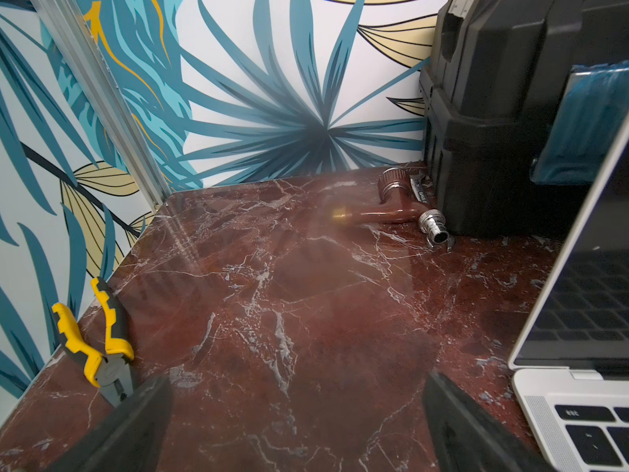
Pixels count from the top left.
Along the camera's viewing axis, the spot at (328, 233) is 0.312 metres out.
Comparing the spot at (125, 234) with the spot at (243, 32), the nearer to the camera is the spot at (243, 32).
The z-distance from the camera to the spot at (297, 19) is 0.329 metres.
